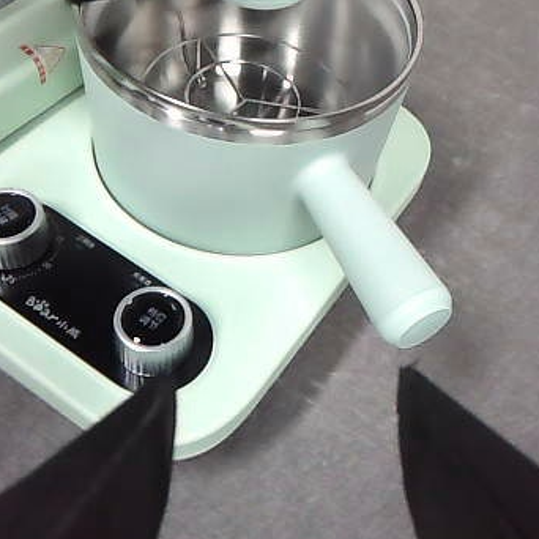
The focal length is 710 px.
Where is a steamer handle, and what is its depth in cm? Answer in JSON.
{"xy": [407, 303], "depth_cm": 26.7}
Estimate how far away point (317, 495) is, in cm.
33.7
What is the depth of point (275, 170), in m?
0.30
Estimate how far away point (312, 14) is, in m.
0.36
